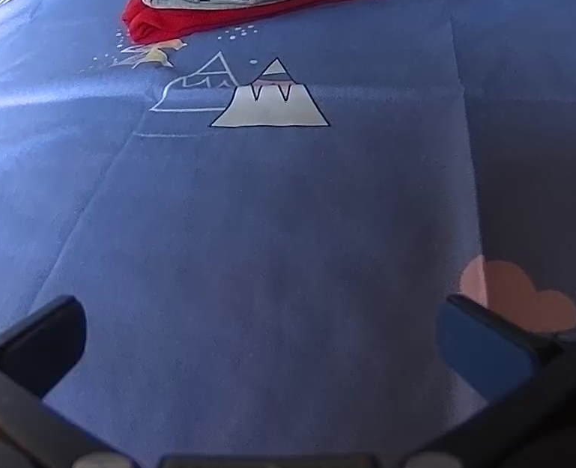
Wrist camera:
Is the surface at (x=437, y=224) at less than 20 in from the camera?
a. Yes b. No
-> a
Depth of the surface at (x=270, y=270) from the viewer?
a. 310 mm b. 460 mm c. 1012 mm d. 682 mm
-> a
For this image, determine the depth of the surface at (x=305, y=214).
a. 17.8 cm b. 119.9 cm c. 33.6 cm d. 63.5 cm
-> c
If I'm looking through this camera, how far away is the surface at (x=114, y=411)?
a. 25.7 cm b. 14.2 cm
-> a
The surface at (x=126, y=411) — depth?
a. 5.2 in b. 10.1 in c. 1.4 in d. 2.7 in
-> b
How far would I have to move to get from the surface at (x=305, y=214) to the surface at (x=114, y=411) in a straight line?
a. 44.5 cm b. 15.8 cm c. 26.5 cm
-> b
